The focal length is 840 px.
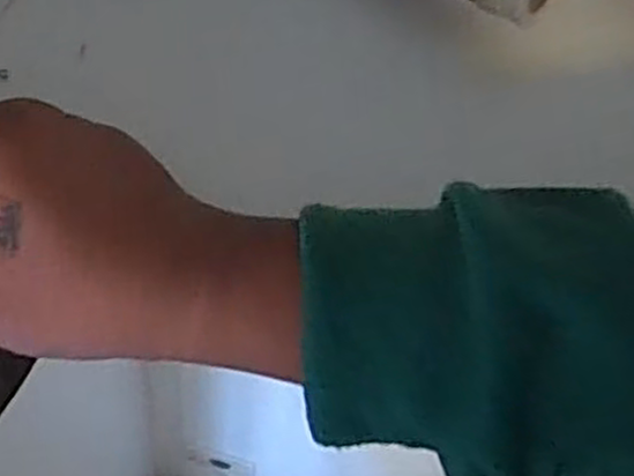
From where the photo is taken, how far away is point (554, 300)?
0.812ft

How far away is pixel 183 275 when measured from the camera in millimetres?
255

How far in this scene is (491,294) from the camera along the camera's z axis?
24.7cm

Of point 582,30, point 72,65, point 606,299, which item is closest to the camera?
point 606,299

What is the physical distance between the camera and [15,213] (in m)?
0.24

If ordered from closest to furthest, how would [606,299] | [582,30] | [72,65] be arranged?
[606,299]
[72,65]
[582,30]

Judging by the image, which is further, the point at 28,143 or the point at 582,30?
the point at 582,30

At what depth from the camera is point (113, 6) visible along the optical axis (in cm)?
39.8

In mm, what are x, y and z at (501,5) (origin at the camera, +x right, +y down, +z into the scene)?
(83, -107, 391)

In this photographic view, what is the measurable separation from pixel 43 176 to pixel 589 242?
0.526 ft

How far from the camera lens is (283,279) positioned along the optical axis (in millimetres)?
261

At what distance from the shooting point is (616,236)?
0.845 ft

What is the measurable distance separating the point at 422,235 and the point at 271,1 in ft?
0.65

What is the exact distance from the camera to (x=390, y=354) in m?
0.25

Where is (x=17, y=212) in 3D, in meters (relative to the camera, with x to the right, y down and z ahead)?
(-0.089, -0.007, 0.241)

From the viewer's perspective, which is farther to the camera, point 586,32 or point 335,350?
point 586,32

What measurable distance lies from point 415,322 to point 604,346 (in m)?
0.05

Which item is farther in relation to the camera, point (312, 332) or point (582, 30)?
point (582, 30)

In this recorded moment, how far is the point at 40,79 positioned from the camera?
14.56 inches

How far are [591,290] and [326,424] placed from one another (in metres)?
0.09

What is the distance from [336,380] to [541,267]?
66mm

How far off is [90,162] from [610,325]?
15.7 cm

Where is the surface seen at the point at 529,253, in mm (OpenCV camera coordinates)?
(59, 3, 254)
